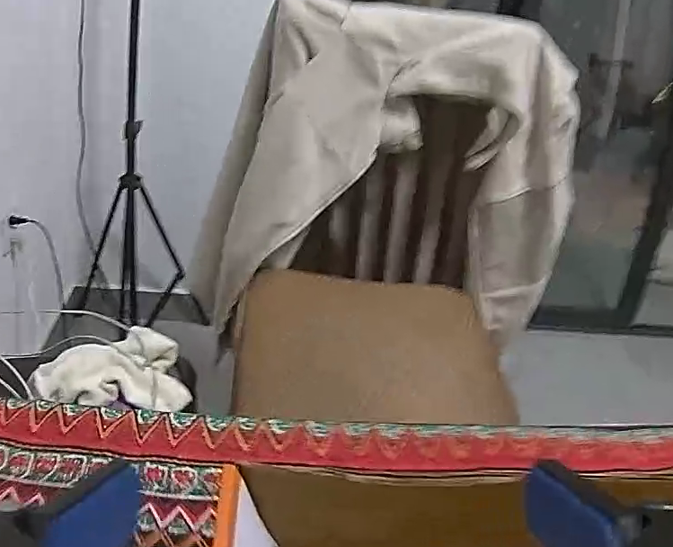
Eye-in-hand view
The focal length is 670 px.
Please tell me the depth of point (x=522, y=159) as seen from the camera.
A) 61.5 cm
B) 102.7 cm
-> B
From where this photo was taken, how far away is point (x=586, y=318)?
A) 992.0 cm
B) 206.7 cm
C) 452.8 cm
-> B
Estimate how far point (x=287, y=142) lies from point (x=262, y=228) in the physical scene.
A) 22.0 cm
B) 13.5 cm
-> B
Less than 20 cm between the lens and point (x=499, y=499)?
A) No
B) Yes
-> A
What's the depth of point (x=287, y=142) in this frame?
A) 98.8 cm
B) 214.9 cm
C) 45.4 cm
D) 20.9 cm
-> A
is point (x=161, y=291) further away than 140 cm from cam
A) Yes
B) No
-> A
